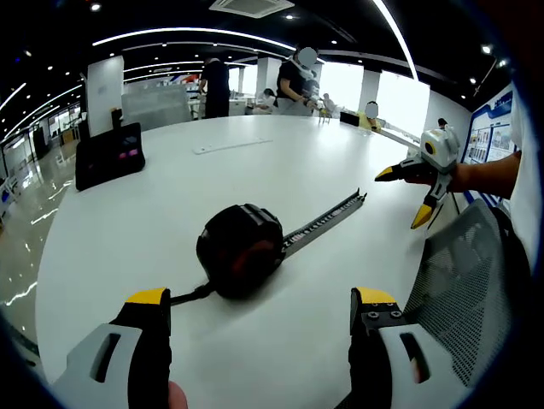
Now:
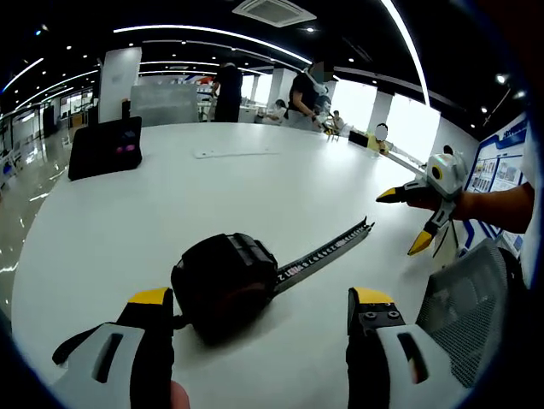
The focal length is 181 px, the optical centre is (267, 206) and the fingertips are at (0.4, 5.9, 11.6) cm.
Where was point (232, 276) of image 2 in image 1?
[246, 235]
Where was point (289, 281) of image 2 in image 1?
[293, 246]
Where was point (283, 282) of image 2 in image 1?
[289, 248]
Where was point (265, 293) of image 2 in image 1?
[274, 253]
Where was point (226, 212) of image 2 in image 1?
[231, 197]
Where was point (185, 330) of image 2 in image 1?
[209, 297]
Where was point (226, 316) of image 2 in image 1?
[243, 275]
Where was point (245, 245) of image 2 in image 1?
[254, 210]
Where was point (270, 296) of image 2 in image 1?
[278, 258]
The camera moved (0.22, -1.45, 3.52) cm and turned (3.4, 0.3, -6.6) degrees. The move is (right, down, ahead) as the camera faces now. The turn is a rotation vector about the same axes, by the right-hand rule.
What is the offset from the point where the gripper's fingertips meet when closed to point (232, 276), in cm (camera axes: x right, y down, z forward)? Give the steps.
Match in image 1: (246, 235)
Lens distortion: too large to triangulate
Depth by eye ~ 10.5 cm
Right of the camera ~ -2.2 cm
Down from the camera ~ 4.3 cm
From the fingertips = (right, down, depth) - fingertips = (-2.2, 4.3, 10.5) - (0.4, 5.9, 11.6) = (-2.6, -1.6, -1.1) cm
If I closed now, would that point be between the fingertips? maybe
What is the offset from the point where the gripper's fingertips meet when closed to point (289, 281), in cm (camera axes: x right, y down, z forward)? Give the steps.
Match in image 1: (293, 246)
Lens distortion: too large to triangulate
Depth by eye ~ 19.4 cm
Right of the camera ~ 2.5 cm
Down from the camera ~ 8.5 cm
From the fingertips = (right, down, depth) - fingertips = (2.5, 8.5, 19.4) - (0.4, 5.9, 11.6) = (2.1, 2.6, 7.8) cm
If I closed now, would that point be between the fingertips? no
